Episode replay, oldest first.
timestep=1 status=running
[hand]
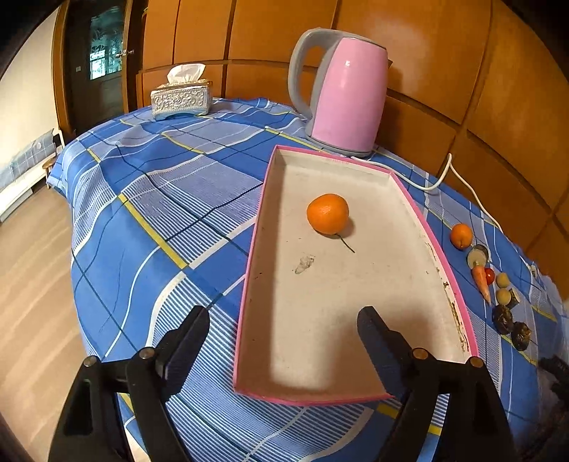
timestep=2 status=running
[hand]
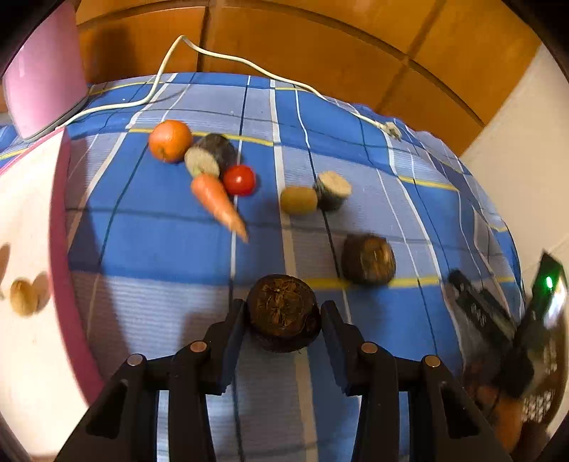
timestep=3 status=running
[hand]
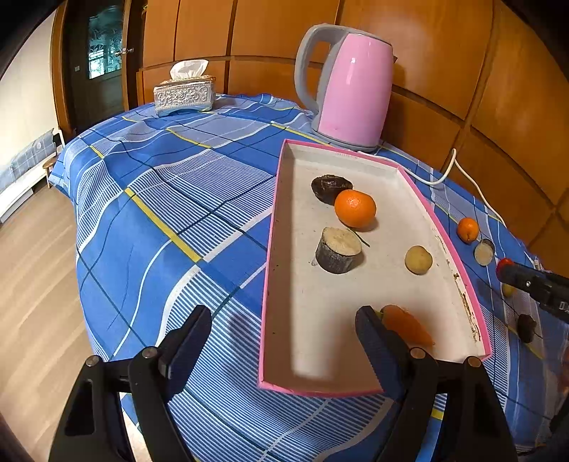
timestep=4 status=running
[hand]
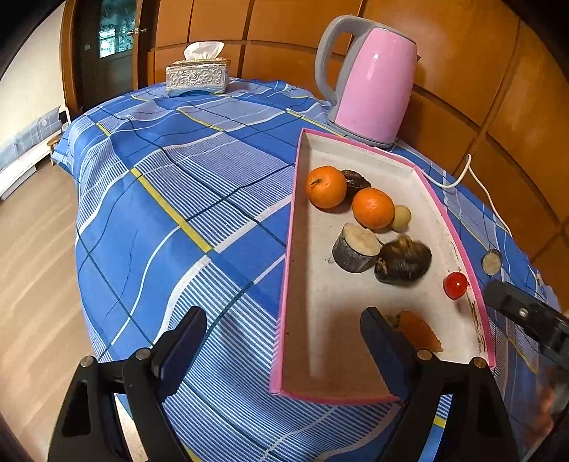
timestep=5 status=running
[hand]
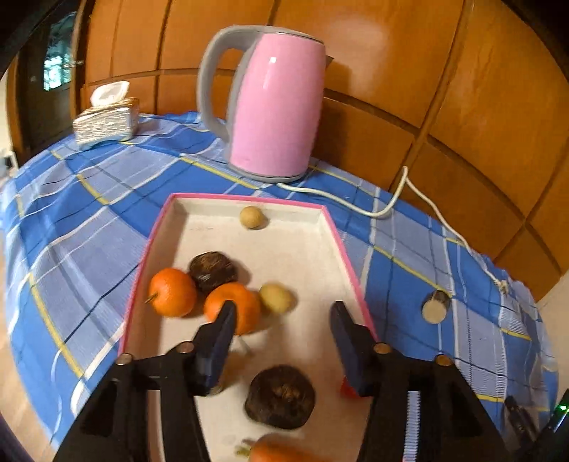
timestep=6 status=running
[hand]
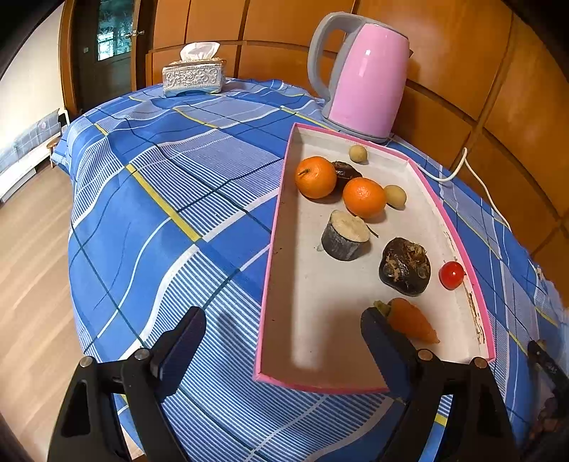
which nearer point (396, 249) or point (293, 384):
Point (293, 384).
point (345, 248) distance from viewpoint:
150 mm.
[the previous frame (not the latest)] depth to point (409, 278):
258 mm.
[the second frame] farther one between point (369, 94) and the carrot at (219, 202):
Point (369, 94).
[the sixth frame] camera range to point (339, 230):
147 mm.
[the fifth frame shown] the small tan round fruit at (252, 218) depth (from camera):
236 mm.
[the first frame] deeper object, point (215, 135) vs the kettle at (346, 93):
Point (215, 135).
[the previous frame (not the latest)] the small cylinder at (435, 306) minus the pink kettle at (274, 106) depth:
-39 mm.
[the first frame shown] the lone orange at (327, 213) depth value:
190 mm.
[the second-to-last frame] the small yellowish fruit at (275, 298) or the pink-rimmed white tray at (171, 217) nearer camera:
The small yellowish fruit.
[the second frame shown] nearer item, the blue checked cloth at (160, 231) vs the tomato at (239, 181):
The blue checked cloth.
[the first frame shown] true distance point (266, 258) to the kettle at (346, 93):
313 mm.
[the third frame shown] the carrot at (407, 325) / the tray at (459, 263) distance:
102 mm.
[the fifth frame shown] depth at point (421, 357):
180 mm.
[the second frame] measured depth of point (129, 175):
145 mm.
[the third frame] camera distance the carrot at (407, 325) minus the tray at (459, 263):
-37 mm.
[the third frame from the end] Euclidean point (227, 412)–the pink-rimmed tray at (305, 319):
82 mm.
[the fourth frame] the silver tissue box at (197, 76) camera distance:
396 mm.
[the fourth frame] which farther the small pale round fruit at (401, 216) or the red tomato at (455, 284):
The small pale round fruit.
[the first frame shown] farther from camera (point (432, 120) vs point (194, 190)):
Point (432, 120).
